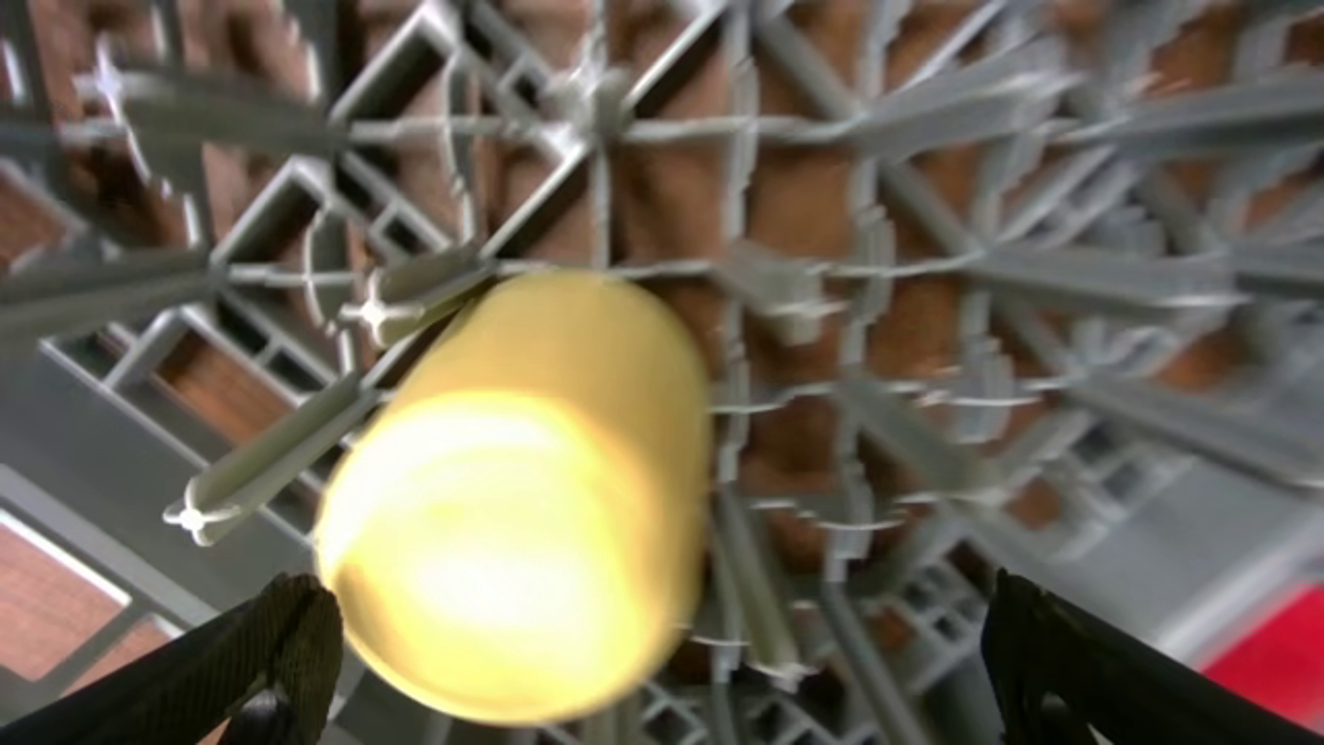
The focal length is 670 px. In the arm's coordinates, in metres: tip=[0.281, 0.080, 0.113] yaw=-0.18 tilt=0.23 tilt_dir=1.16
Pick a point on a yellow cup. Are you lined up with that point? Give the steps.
Yellow cup: pixel (518, 497)
Where the gripper would land: (654, 591)
Gap right in the picture ≈ -0.019 m
Gap up in the picture ≈ 0.016 m
Picture right, in the arm's axes = (cos(yaw), sin(yaw)) = (cos(-0.18), sin(-0.18)) = (0.984, -0.179)
Picture up, in the arm's axes = (-sin(yaw), cos(yaw)) = (0.179, 0.984)
Move = gap right × picture right + gap up × picture up = -0.019 × (0.984, -0.179) + 0.016 × (0.179, 0.984) = (-0.016, 0.019) m
Target = tip + move = (0.281, 0.080) + (-0.016, 0.019) = (0.265, 0.099) m
Distance to move = √((-0.016)² + 0.019²) = 0.025 m
Lined up (within 0.02 m)? 0.025 ≥ 0.02, so no
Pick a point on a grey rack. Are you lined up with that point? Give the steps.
Grey rack: pixel (934, 270)
Where the gripper would land: (654, 591)
Gap right in the picture ≈ 0.087 m
Gap up in the picture ≈ 0.040 m
Picture right, in the arm's axes = (cos(yaw), sin(yaw)) = (cos(-0.18), sin(-0.18)) = (0.984, -0.179)
Picture up, in the arm's axes = (-sin(yaw), cos(yaw)) = (0.179, 0.984)
Move = gap right × picture right + gap up × picture up = 0.087 × (0.984, -0.179) + 0.040 × (0.179, 0.984) = (0.093, 0.024) m
Target = tip + move = (0.281, 0.080) + (0.093, 0.024) = (0.374, 0.104) m
Distance to move = √(0.093² + 0.024²) = 0.096 m
Lined up (within 0.02 m)? 0.096 ≥ 0.02, so no
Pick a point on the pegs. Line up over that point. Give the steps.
Pegs: pixel (280, 460)
Where the gripper would land: (654, 591)
Gap right in the picture ≈ -0.078 m
Gap up in the picture ≈ 0.004 m
Picture right, in the arm's axes = (cos(yaw), sin(yaw)) = (cos(-0.18), sin(-0.18)) = (0.984, -0.179)
Picture up, in the arm's axes = (-sin(yaw), cos(yaw)) = (0.179, 0.984)
Move = gap right × picture right + gap up × picture up = -0.078 × (0.984, -0.179) + 0.004 × (0.179, 0.984) = (-0.076, 0.018) m
Target = tip + move = (0.281, 0.080) + (-0.076, 0.018) = (0.205, 0.098) m
Distance to move = √((-0.076)² + 0.018²) = 0.078 m
Already lined up (within 0.02 m)? 0.078 ≥ 0.02, so no
